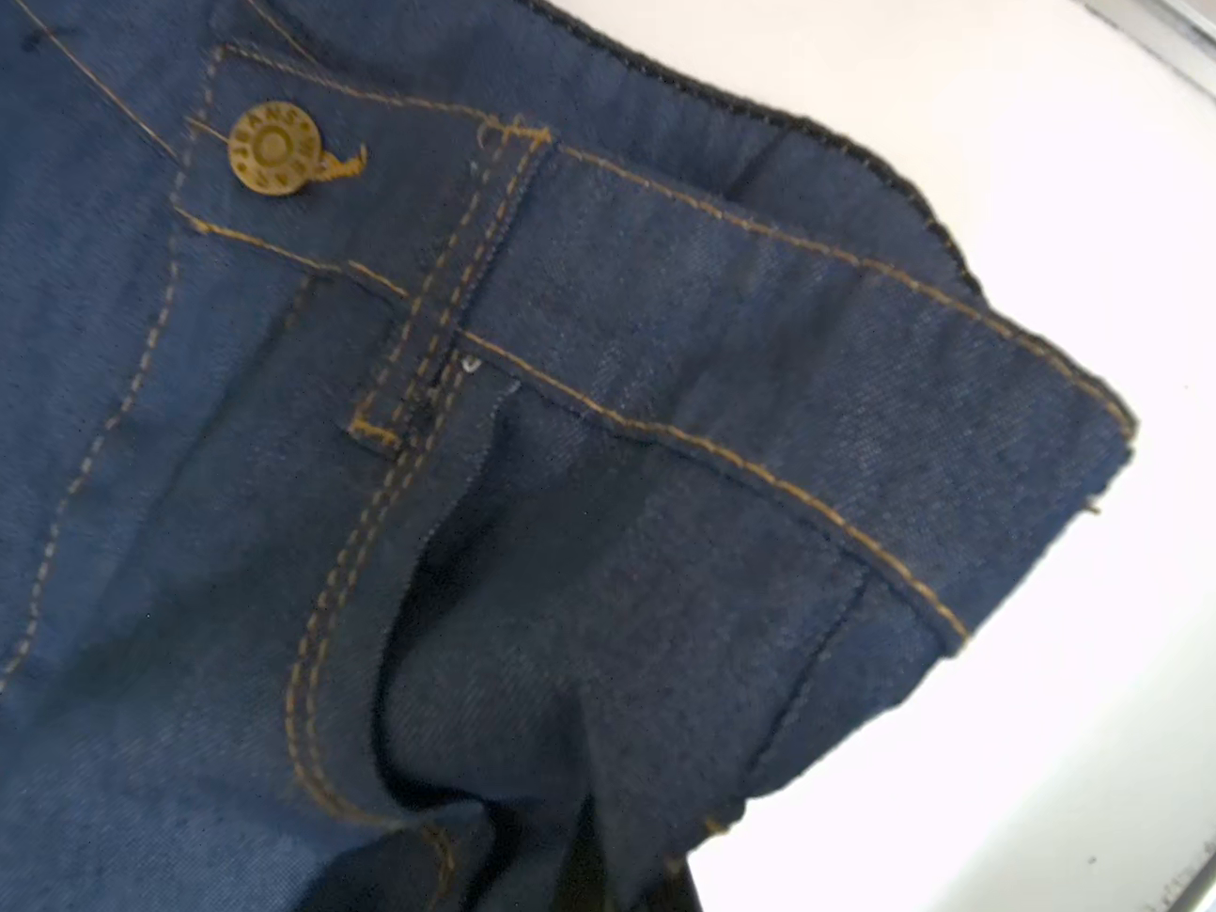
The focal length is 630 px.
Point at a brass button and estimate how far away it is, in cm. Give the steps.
Position in the image: (272, 146)
Endpoints: (275, 102), (275, 196)
Apparent span = 196 - 102 = 94 px
True span ≈ 1.9 cm
Depth = focal length × true span / apparent span = 630 × 1.9 / 94 = 12.7 cm
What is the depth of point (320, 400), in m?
0.12
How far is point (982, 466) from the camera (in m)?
0.09
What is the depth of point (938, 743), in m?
0.15
